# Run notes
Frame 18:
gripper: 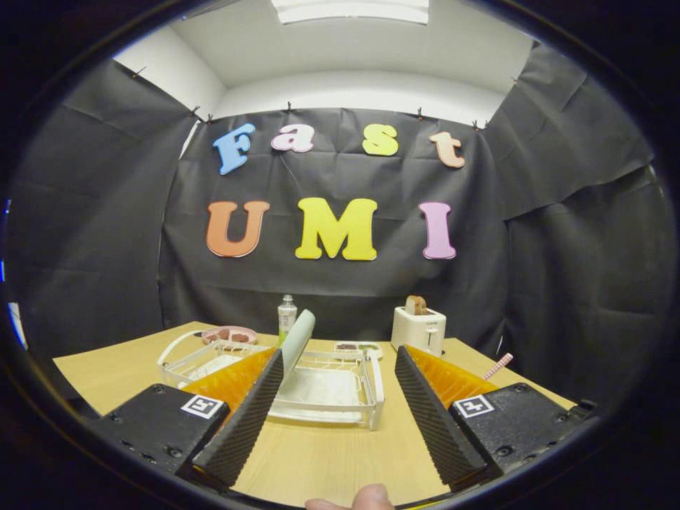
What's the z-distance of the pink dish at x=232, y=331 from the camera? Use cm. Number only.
79.1
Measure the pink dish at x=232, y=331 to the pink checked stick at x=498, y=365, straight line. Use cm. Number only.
88.1
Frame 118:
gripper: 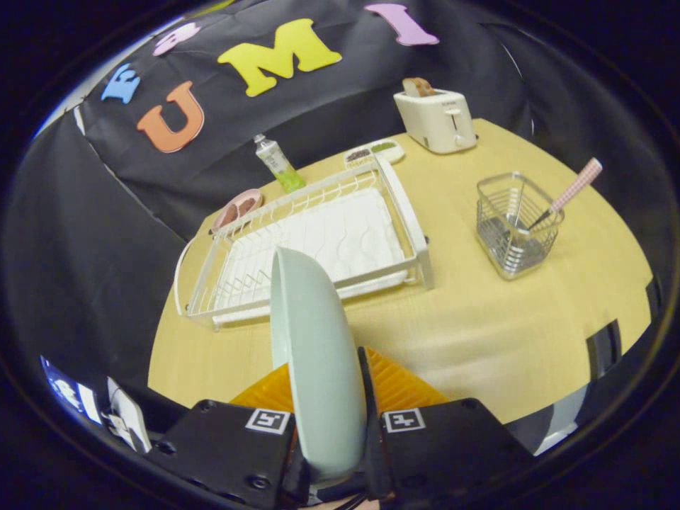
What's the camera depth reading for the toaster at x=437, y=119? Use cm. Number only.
38.1
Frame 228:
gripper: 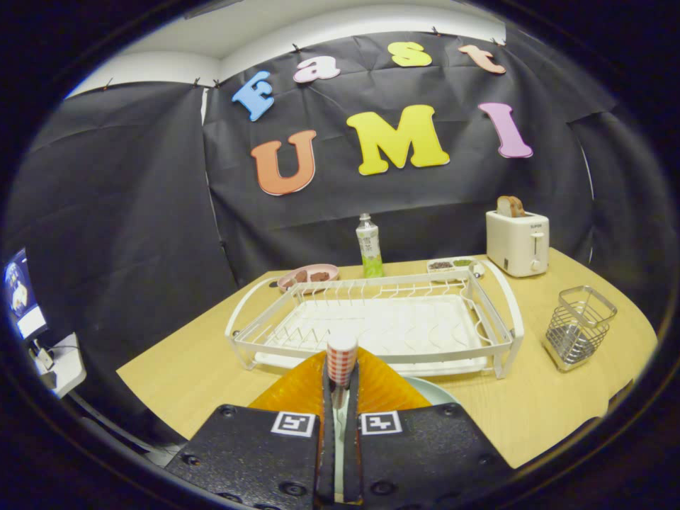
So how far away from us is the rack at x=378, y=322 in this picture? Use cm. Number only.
43.2
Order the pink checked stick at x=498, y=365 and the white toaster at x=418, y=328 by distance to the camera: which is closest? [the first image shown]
pink checked stick
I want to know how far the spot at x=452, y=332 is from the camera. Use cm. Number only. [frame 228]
33.5
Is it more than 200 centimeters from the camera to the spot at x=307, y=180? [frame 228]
no
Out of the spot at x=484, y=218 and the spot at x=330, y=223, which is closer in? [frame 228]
spot at x=484, y=218
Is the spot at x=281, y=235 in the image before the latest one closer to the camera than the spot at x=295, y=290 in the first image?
yes
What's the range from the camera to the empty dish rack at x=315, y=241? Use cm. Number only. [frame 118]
42.6
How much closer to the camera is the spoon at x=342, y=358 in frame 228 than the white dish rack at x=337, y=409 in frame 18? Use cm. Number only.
17.6
